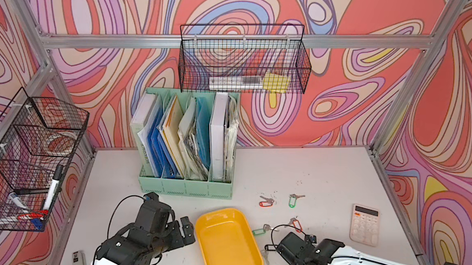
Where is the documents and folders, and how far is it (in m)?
(180, 138), 0.946 m
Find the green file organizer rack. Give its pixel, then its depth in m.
(148, 183), 1.047 m
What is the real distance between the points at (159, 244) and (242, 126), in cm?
68.8
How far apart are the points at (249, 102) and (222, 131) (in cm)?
24.3
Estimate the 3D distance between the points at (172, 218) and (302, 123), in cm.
75.2
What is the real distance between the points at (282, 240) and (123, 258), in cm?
36.5
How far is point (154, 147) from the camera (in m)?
0.971
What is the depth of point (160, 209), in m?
0.610
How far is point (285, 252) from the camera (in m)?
0.717
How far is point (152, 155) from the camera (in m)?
0.999
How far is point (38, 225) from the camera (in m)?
0.692
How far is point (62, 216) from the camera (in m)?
1.070
